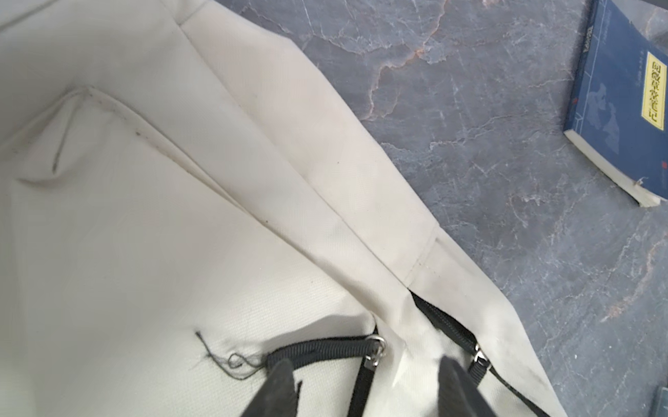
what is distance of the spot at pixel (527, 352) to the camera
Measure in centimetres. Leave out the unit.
20.4

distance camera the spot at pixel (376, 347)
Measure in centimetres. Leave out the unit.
16.1

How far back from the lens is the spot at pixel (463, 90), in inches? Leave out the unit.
10.0

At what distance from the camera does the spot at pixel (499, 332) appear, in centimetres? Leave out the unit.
20.0

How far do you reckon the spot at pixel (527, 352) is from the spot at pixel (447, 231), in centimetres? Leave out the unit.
8.2

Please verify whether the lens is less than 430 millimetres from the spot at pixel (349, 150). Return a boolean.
True

